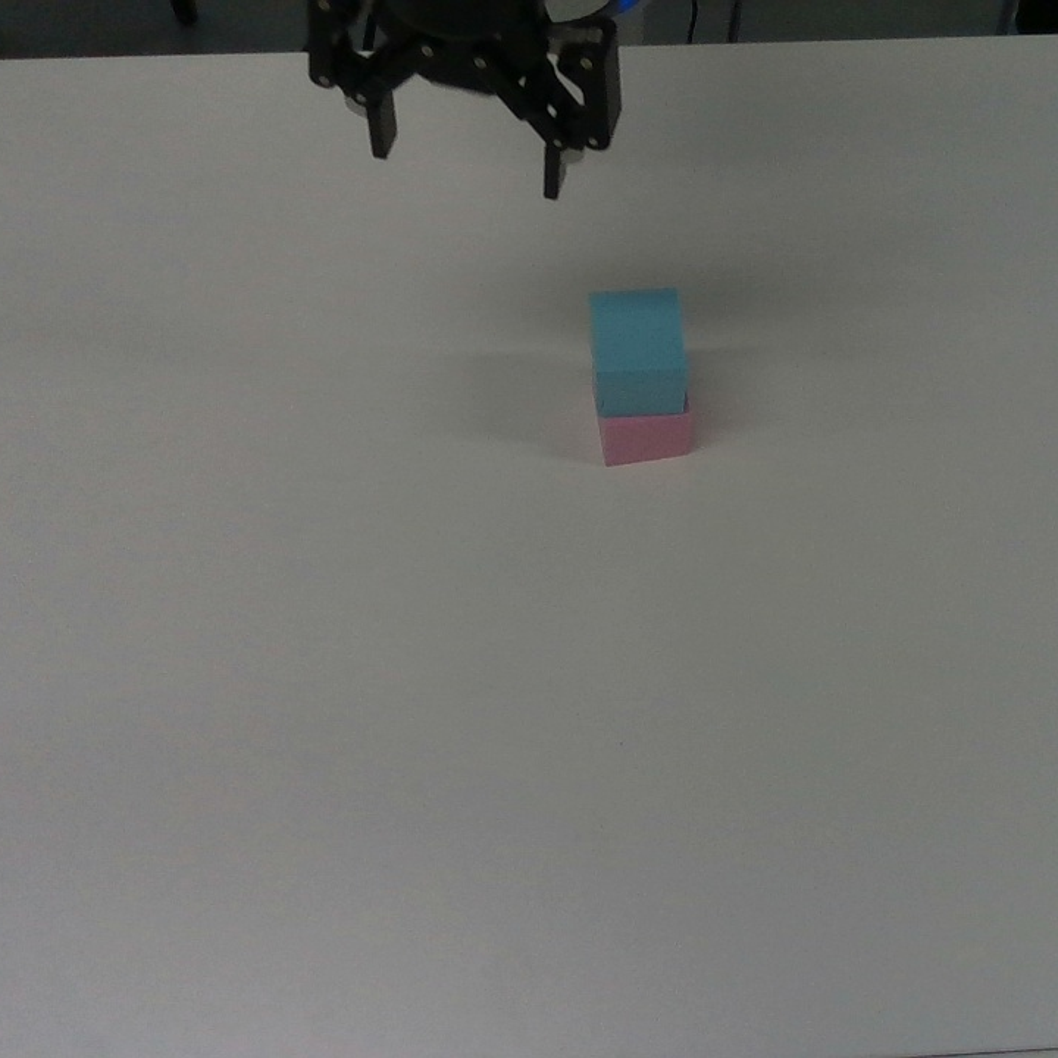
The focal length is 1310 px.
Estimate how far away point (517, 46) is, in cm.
60.1
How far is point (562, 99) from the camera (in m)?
0.647
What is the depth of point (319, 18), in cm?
61.1
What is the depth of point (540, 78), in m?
0.635
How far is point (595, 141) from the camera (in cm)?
63.8
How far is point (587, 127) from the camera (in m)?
0.632
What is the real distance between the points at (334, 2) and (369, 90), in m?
0.050
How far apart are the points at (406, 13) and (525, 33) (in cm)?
5.5
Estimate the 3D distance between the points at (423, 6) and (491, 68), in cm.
5.1
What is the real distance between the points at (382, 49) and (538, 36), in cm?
9.1
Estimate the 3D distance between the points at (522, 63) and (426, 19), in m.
0.057
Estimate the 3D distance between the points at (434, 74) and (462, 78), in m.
0.014
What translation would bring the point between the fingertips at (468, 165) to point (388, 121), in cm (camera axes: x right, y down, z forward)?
-4.0, -2.0, -1.1
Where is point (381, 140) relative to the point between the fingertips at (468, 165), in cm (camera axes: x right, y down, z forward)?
-4.3, -0.9, -1.5
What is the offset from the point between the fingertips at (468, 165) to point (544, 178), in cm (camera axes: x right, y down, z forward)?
4.2, 1.2, -1.9
